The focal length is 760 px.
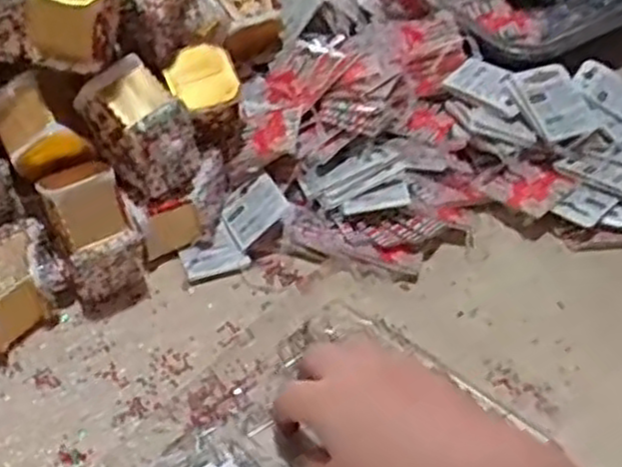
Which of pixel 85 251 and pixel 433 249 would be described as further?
pixel 433 249

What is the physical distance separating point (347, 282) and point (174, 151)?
143mm

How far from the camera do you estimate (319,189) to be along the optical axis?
54.7 cm

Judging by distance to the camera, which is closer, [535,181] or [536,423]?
[536,423]

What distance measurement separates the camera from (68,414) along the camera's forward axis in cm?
43.9

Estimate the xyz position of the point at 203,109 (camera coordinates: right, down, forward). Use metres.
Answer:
(-0.074, -0.083, 0.527)

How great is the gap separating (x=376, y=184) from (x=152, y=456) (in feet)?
0.779

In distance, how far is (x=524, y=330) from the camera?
19.72 inches

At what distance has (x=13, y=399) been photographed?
444mm

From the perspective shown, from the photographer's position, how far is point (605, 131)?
1.902 ft

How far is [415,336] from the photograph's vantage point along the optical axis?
0.494 meters

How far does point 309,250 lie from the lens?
0.530 metres

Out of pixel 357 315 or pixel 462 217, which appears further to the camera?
pixel 462 217

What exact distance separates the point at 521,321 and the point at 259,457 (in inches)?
7.74

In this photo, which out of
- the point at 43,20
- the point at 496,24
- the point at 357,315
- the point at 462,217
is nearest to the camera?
the point at 43,20

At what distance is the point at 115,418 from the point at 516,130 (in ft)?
1.130

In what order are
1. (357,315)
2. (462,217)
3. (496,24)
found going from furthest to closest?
1. (496,24)
2. (462,217)
3. (357,315)

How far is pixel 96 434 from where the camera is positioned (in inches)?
16.94

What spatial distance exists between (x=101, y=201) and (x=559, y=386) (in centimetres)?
30.2

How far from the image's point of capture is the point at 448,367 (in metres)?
0.478

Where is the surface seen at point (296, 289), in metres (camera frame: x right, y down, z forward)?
(-0.011, 0.039, 0.517)

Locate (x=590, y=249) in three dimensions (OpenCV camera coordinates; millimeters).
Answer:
(189, 13, 545)

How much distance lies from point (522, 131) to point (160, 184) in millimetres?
260
